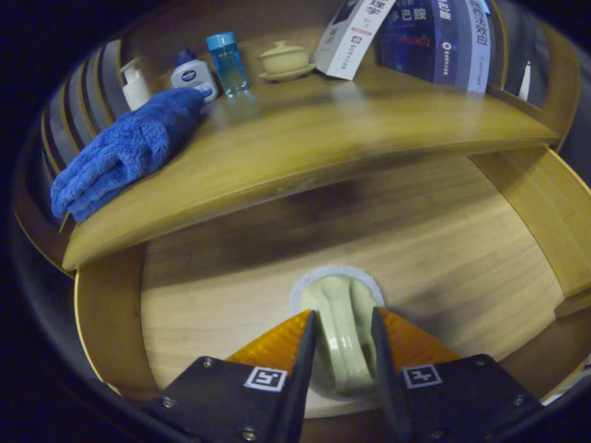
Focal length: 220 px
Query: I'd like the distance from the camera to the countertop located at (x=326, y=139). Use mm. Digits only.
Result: 126
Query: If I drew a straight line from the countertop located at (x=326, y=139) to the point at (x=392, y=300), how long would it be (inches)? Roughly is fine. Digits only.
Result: 6
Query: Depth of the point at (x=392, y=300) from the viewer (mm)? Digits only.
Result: 154
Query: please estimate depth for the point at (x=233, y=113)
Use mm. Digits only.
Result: 211
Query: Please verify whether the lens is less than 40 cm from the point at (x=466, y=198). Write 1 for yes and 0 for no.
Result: 1
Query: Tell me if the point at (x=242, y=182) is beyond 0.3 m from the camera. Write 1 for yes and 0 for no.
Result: 0
